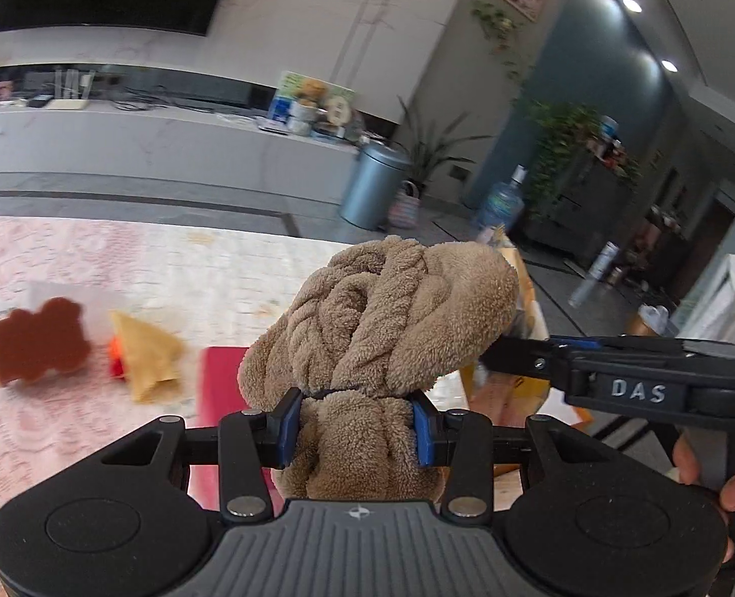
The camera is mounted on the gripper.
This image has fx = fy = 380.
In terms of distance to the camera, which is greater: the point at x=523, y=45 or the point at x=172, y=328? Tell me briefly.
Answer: The point at x=523, y=45, by depth.
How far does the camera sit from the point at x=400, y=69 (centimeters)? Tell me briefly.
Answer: About 174 centimetres from the camera.
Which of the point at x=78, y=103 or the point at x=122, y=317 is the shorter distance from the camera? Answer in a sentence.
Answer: The point at x=122, y=317 is nearer the lens.
